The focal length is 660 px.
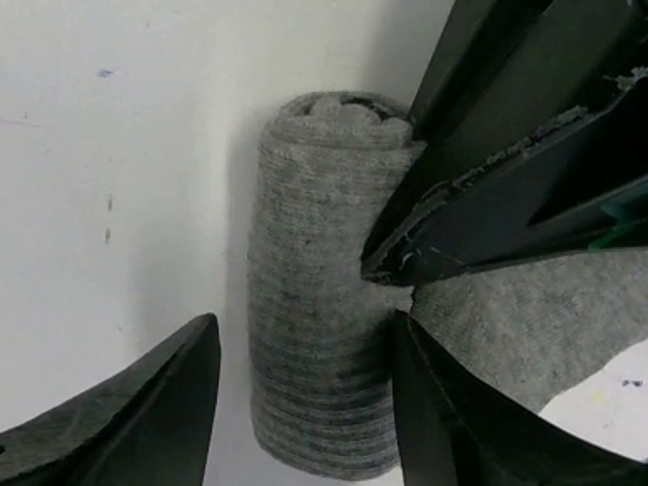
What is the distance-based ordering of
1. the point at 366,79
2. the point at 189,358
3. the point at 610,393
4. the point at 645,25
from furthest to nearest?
1. the point at 610,393
2. the point at 366,79
3. the point at 189,358
4. the point at 645,25

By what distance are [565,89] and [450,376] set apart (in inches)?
1.85

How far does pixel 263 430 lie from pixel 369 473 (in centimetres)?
2.7

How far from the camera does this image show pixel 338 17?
0.464ft

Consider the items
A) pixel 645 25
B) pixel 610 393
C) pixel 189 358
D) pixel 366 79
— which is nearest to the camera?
pixel 645 25

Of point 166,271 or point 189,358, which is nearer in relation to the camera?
point 189,358

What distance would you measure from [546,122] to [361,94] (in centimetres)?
6.5

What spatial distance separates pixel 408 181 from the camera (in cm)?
12.5

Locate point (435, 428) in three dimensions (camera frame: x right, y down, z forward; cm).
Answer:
(1.5, 2.5, 8.8)

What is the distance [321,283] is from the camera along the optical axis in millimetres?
134

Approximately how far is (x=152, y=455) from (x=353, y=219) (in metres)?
0.057

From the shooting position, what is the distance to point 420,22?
0.144 meters

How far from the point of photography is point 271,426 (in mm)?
152

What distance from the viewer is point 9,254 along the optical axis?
15.1cm

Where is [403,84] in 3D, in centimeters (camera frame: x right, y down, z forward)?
(1.8, -3.6, 14.8)

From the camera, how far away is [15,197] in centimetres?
14.7

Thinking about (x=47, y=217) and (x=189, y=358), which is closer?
(x=189, y=358)

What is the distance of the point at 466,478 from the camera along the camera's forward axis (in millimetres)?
69

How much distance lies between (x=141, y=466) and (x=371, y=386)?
0.067m

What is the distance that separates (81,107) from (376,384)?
8.9cm

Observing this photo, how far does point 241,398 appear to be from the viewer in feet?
0.568

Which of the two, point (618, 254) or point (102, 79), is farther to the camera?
point (618, 254)

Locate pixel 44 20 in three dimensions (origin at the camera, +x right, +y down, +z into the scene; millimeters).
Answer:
(-58, -46, 135)
